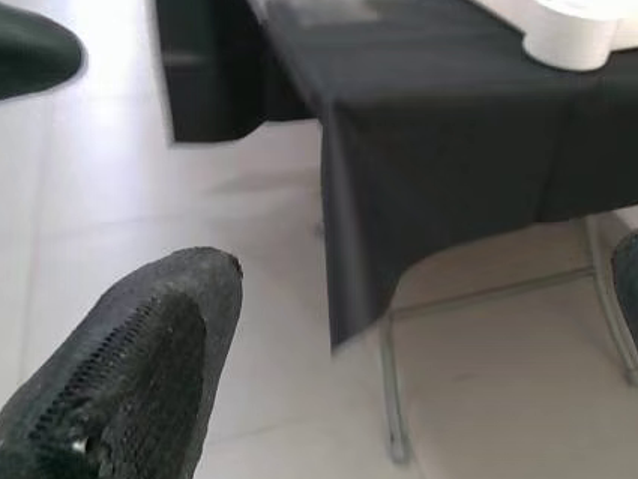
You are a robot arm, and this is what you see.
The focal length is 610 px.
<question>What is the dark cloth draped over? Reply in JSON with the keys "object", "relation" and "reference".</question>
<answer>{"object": "dark cloth", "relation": "on", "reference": "table"}</answer>
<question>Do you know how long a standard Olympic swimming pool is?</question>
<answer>50 metres</answer>
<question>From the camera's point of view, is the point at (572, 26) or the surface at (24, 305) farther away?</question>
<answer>The surface at (24, 305).</answer>
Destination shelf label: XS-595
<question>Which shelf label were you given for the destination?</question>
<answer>The destination shelf label is XS-595.</answer>
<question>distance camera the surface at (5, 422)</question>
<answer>67 millimetres.</answer>
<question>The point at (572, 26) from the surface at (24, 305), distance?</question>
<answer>1062 millimetres.</answer>
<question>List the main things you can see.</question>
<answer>Covered table, metal legs, white round object, pale floor, gripper fingers</answer>
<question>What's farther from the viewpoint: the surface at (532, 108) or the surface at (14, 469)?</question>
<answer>The surface at (532, 108).</answer>
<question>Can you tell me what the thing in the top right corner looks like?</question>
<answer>It is a white, rounded object that looks like a cup or a roll.</answer>
